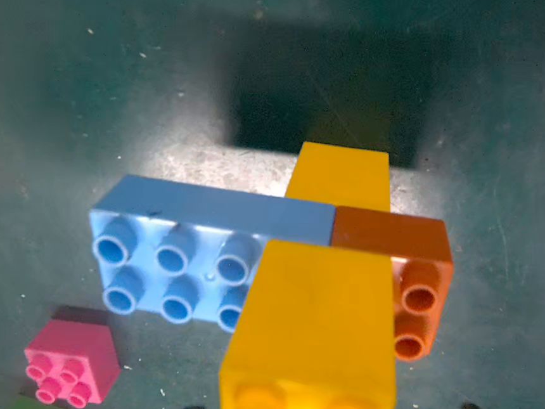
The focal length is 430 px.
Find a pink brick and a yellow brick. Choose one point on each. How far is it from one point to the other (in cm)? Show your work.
Pink brick: pixel (70, 354), depth: about 20.2 cm
Yellow brick: pixel (306, 370), depth: about 7.8 cm
Gap across the image: about 12.2 cm
Depth gap = 20.2 - 7.8 = 12.4 cm
Total distance = sqrt(gap across the image^2 + depth gap^2) = sqrt(12.2^2 + 12.4^2) = 17.4 cm
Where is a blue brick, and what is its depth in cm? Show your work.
Location: (179, 238)
Edges: (196, 318), (216, 188)
Size in the image = sqrt((216 - 196)^2 + (318 - 188)^2) = 132 px
True size: about 3.5 cm
Depth = focal length * true size / size in the image = 430 * 3.5 / 132 = 11.4 cm
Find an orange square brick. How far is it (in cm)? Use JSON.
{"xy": [407, 238], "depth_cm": 11.0}
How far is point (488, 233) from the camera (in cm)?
16.7
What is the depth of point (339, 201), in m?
0.124
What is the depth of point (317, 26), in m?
0.141
